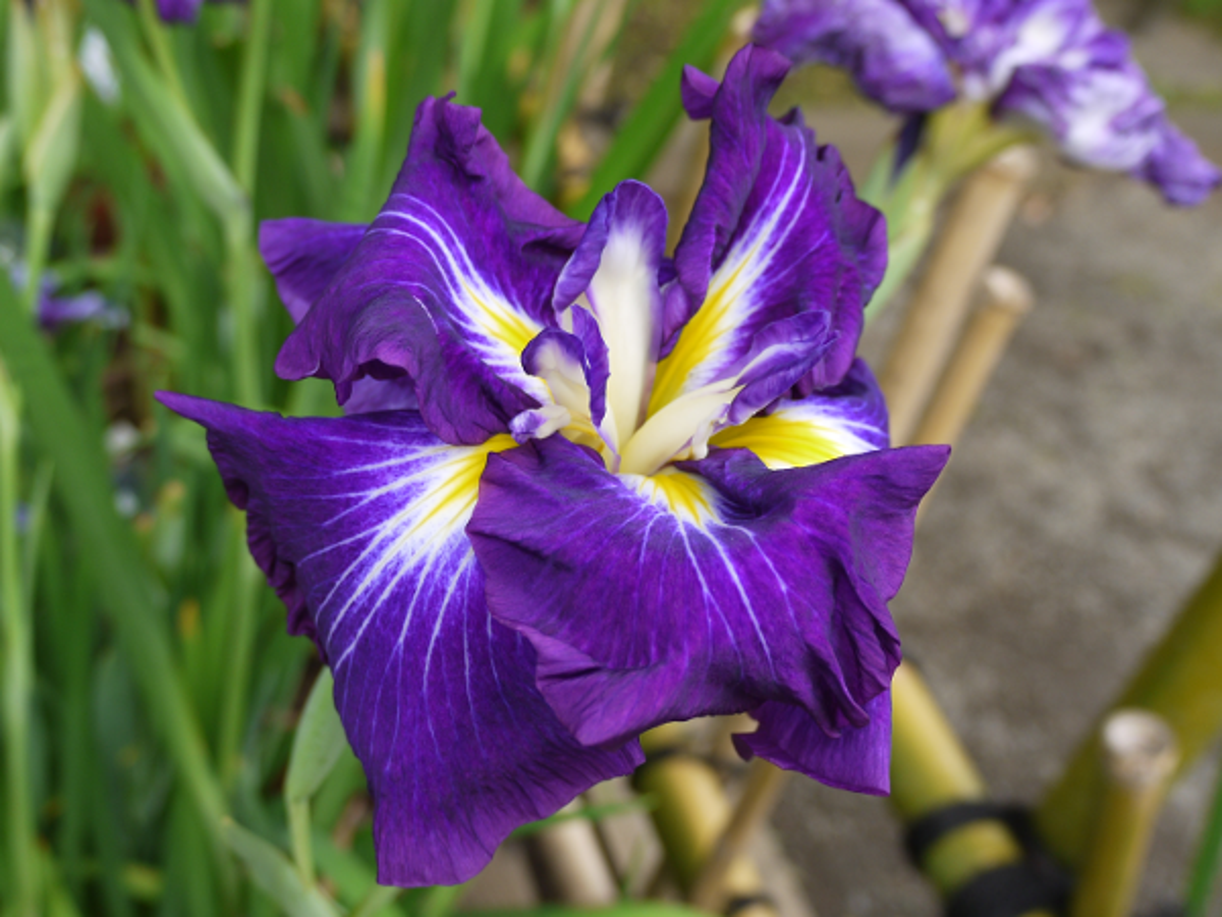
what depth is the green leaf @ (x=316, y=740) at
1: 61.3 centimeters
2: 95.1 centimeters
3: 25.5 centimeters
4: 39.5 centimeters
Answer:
3
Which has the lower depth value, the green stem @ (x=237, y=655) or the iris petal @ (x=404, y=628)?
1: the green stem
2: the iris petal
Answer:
2
